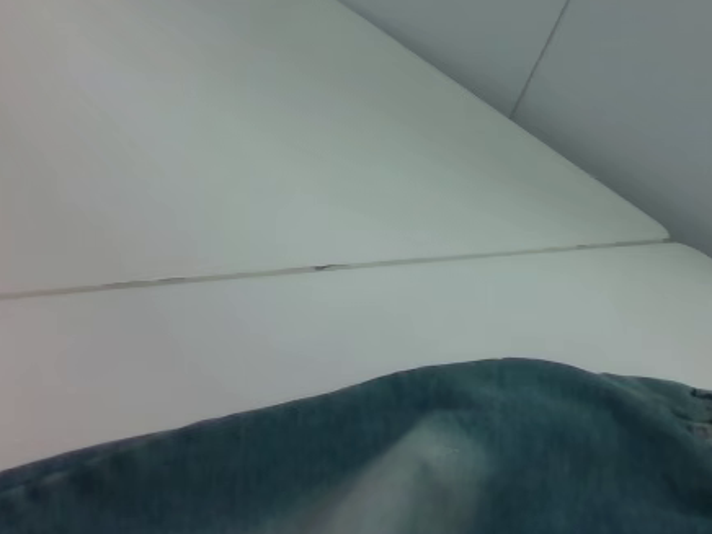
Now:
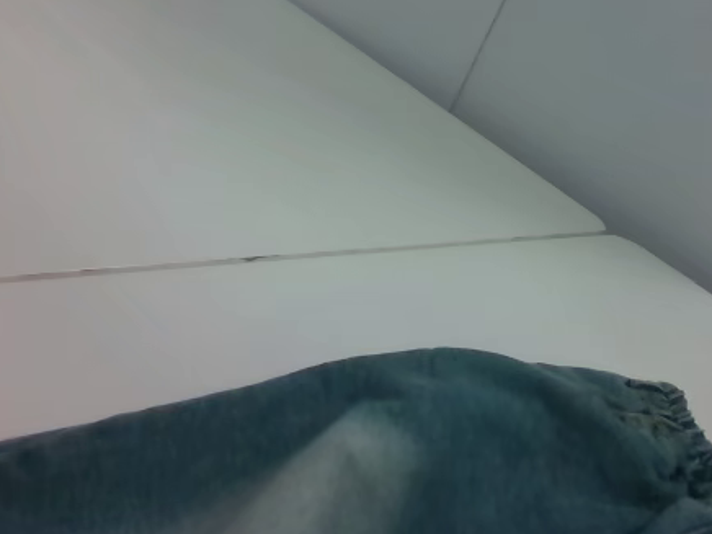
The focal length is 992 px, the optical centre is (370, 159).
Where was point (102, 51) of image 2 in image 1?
[172, 63]
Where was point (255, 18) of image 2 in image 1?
[316, 26]
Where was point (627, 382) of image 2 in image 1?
[693, 392]
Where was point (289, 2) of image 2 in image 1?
[349, 9]
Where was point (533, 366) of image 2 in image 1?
[599, 376]
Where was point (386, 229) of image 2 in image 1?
[449, 237]
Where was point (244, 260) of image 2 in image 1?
[313, 269]
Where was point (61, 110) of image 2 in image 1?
[136, 122]
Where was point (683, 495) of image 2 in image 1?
out of view
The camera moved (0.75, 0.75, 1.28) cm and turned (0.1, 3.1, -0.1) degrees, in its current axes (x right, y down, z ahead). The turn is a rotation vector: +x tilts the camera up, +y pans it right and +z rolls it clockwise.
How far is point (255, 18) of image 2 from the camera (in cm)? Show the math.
In image 1: (316, 26)
Lens distortion: small
Corrected for the turn = (316, 26) rotated by (-0.1, -3.1, 0.1) degrees = (262, 27)
Parallax in y = 27 - 18 = 9 px, too small to triangulate
Depth by eye ≈ 110.2 cm
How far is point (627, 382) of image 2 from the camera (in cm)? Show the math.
In image 1: (693, 392)
Lens distortion: small
Corrected for the turn = (693, 392) rotated by (-0.1, -3.1, 0.1) degrees = (634, 391)
Parallax in y = 391 - 382 = 9 px, too small to triangulate
Depth by eye ≈ 55.9 cm
